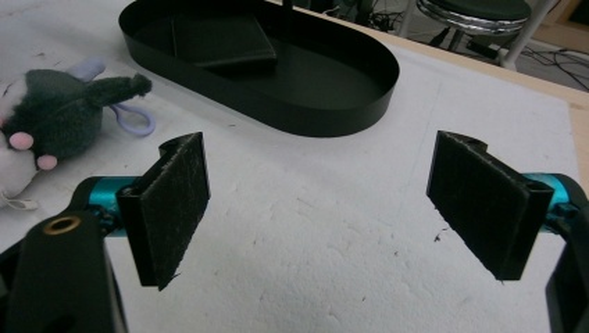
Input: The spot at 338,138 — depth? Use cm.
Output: 25.2 centimeters
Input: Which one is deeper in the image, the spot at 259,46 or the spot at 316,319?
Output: the spot at 259,46
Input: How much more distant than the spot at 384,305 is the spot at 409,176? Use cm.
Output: 6.5 centimeters
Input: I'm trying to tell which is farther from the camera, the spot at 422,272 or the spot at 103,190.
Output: the spot at 422,272
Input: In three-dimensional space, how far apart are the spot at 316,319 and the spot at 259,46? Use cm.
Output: 25.5 centimeters
